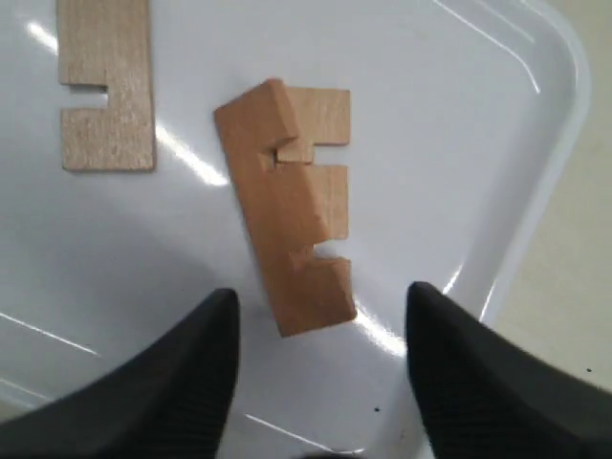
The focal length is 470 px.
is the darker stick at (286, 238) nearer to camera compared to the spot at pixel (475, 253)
yes
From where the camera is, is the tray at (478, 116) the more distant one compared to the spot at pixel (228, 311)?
yes
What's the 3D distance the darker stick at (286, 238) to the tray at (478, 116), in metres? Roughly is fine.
0.09
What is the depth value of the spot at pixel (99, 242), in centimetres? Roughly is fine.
15
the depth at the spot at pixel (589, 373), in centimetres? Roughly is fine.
20
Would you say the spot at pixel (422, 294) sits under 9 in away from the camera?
yes
